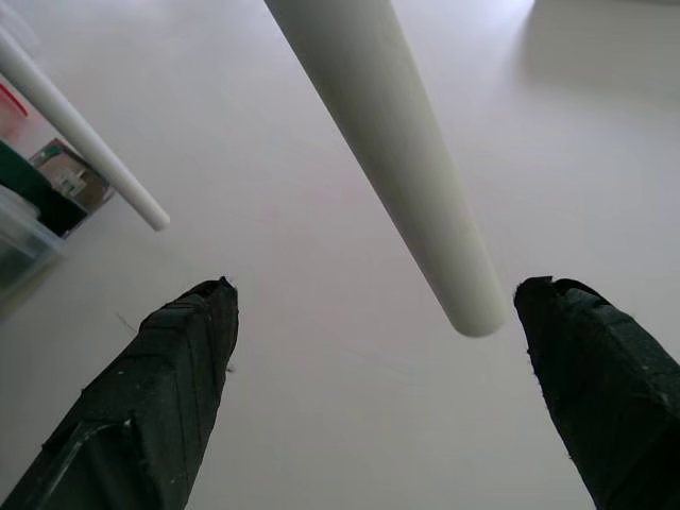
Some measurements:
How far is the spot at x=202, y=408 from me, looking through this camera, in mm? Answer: 80
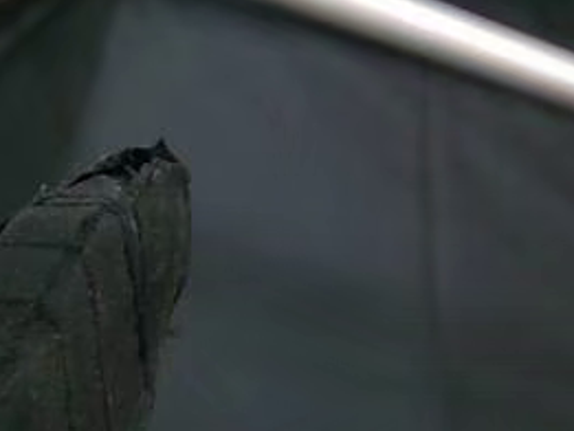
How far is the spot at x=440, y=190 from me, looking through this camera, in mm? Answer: 431
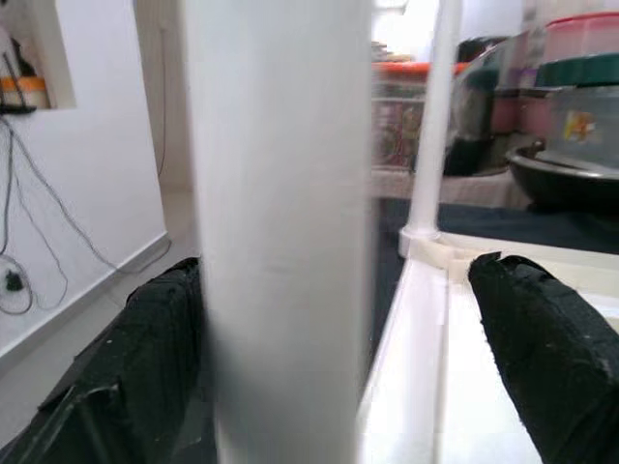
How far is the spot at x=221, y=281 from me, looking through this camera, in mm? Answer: 78
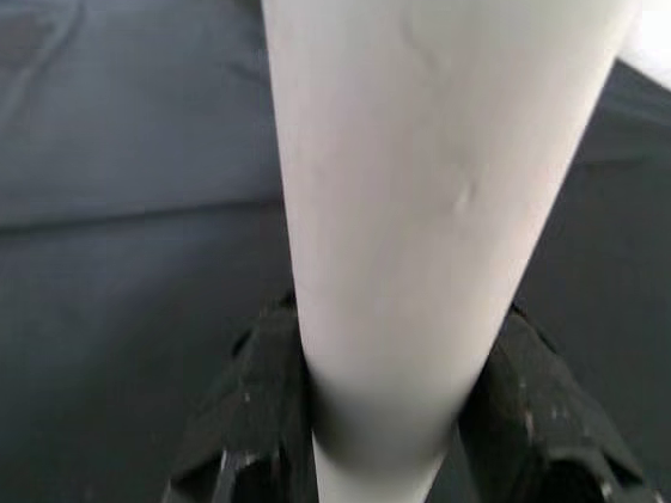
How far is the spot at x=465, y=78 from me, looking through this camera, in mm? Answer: 50
